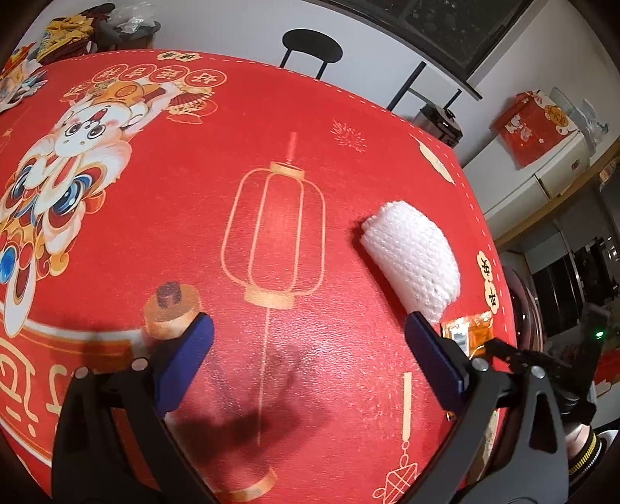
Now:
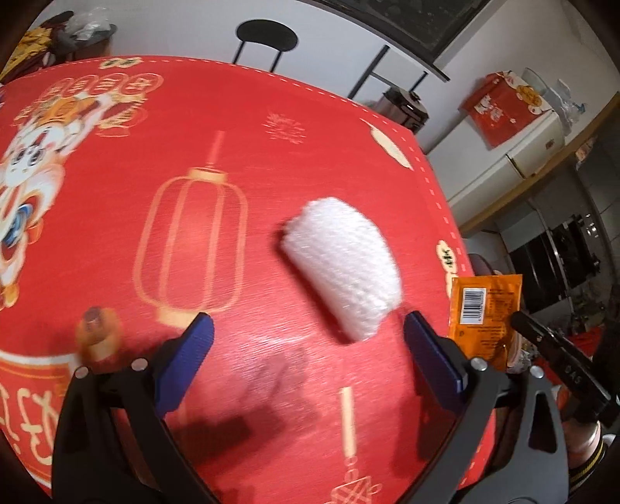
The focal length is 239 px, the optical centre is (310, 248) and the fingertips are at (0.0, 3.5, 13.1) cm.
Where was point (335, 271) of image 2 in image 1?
[408, 263]
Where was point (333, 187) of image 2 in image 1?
[395, 194]
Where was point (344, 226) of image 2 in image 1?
[416, 226]
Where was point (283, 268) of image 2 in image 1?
[360, 260]
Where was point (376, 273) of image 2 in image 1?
[442, 267]
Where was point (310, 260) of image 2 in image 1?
[387, 253]
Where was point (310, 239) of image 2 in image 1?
[388, 235]
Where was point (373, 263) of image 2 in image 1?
[440, 258]
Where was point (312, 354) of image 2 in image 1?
[383, 340]
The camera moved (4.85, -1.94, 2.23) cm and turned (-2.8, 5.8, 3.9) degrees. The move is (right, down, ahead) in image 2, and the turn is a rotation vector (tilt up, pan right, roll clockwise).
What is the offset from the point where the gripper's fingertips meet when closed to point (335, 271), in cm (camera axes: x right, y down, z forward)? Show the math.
Same point in image 1: (408, 263)
Lens distortion: too large to triangulate
Depth ≈ 18.4 cm
Right of the camera = (x - centre x) × depth / focal length = (335 - 310) × 18.4 / 239 = 1.9 cm
Down from the camera = (y - centre y) × depth / focal length = (271 - 248) × 18.4 / 239 = 1.8 cm
From the fingertips = (right, down, depth) - fingertips = (1.9, 1.8, 18.4) - (0.0, 3.5, 13.1) = (1.9, -1.7, 5.3) cm
If I closed now, would that point be between the fingertips? no
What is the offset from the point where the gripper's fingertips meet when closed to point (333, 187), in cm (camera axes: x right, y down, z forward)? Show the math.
Same point in image 1: (395, 194)
Lens distortion: too large to triangulate
Depth ≈ 29.1 cm
Right of the camera ≈ 3.0 cm
Down from the camera ≈ -7.7 cm
From the fingertips = (right, down, depth) - fingertips = (3.0, -7.7, 29.1) - (0.0, 3.5, 13.1) = (3.0, -11.2, 16.0) cm
If I closed now, would that point be between the fingertips? no
